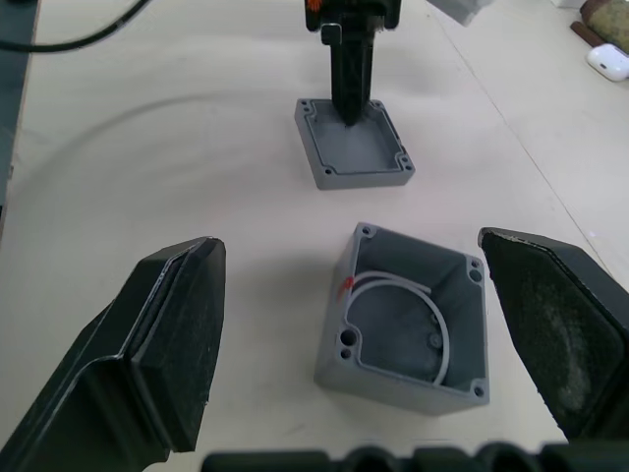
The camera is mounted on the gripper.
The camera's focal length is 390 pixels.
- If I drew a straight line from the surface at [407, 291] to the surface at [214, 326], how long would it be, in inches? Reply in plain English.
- Straight-line distance, the surface at [407, 291] to the surface at [214, 326]: 6.0 in.
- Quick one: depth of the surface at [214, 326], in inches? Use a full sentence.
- From where the picture was taken, the surface at [214, 326] is about 3.3 in away.
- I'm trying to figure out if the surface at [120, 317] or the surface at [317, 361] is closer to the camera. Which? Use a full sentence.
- Looking at the surface at [120, 317] and the surface at [317, 361], the camera sits closer to the surface at [120, 317].
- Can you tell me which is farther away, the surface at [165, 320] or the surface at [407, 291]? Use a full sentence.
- Of the surface at [165, 320] and the surface at [407, 291], the one farther from the camera is the surface at [407, 291].
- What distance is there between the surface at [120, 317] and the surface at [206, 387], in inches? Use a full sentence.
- Measured in 3D, the distance from the surface at [120, 317] to the surface at [206, 387] is 1.0 in.
